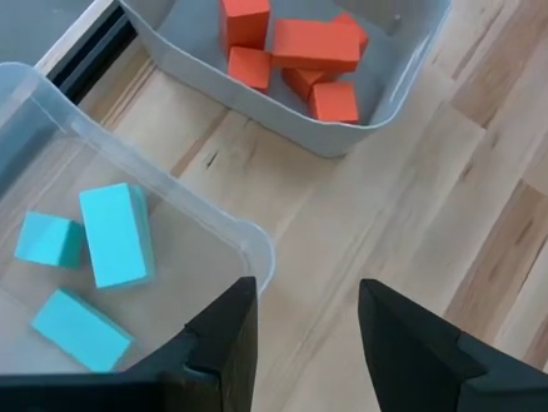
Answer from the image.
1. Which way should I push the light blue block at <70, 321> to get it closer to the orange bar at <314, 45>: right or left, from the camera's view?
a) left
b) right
b
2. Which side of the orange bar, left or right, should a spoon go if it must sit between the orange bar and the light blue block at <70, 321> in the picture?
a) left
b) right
a
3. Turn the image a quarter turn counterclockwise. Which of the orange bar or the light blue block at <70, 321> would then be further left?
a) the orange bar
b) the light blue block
a
